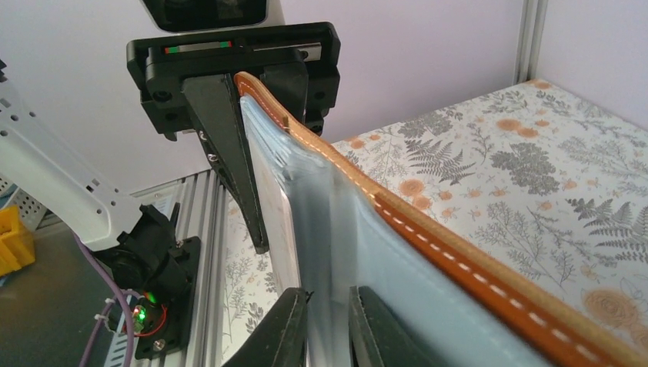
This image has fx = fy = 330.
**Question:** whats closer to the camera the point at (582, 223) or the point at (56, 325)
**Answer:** The point at (582, 223).

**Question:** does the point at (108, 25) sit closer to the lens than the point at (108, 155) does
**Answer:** Yep.

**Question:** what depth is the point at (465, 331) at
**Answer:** 2.4 in.

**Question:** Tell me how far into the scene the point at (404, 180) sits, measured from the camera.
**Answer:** 22.4 in.

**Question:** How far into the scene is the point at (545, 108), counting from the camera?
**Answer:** 24.6 in.

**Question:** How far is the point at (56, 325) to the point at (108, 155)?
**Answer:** 13.0 in.

